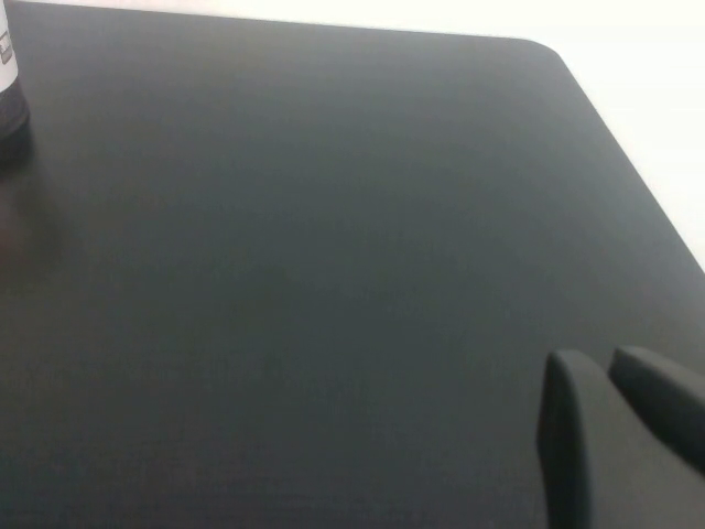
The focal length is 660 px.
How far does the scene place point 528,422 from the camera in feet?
0.91

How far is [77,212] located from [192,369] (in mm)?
119

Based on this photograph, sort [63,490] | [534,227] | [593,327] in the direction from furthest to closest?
[534,227]
[593,327]
[63,490]

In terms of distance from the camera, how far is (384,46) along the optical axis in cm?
53.2

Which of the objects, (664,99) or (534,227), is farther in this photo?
(664,99)

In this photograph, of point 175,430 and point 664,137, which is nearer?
point 175,430

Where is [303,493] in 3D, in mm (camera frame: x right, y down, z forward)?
(-14, 80, 241)

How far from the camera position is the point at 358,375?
28.3 cm

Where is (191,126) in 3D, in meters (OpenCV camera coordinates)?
(-0.094, -0.090, 0.410)

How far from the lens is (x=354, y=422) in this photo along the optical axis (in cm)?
26.5

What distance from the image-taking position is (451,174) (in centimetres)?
40.8

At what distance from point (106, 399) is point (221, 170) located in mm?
164

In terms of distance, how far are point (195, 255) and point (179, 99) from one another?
15.2cm

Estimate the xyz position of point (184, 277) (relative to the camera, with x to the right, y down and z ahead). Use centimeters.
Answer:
(-7.5, 0.3, 31.3)

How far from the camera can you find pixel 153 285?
306 millimetres

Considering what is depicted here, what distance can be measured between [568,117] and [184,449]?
1.210 feet

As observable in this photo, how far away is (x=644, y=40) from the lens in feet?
1.78

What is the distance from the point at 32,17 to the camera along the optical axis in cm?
48.9

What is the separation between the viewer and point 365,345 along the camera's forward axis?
0.30 m

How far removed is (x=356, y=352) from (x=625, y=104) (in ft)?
1.27

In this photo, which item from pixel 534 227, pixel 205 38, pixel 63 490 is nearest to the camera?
pixel 63 490

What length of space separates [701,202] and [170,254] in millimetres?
416

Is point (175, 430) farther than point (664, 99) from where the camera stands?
No
